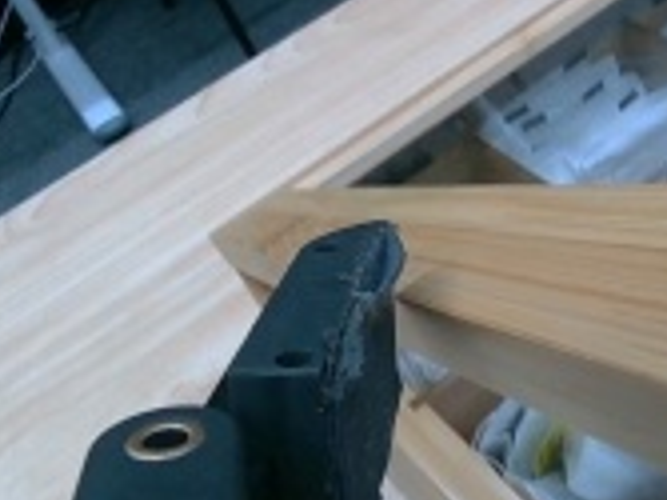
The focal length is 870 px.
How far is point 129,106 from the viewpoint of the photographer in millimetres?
1841

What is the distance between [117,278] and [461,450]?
0.238 m

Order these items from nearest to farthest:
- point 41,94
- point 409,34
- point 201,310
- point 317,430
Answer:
1. point 317,430
2. point 201,310
3. point 409,34
4. point 41,94

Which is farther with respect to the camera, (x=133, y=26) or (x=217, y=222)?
(x=133, y=26)

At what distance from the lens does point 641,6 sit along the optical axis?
28.5 centimetres

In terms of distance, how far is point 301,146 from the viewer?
422mm

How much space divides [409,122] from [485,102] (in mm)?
27

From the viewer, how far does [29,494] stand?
1.086 ft

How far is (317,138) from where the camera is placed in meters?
0.421

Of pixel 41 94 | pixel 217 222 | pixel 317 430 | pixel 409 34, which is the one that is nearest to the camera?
pixel 317 430

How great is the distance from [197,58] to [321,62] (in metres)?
1.478

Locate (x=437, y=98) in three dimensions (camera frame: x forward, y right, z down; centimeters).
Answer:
(27.2, 3.3, -4.7)

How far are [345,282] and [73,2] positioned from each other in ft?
7.236

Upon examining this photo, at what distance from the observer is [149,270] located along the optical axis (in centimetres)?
39.4

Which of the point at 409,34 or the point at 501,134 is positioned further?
the point at 409,34

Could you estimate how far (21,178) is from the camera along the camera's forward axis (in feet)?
5.878

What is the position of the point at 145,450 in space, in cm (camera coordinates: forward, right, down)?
(8.0, -1.6, 1.8)

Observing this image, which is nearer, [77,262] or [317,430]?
[317,430]

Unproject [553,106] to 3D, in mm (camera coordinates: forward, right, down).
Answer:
(276, 71, -47)

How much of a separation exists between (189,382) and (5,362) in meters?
0.090

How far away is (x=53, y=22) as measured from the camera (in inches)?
83.74

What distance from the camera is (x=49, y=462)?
1.110 ft

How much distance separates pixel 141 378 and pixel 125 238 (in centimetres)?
8.7
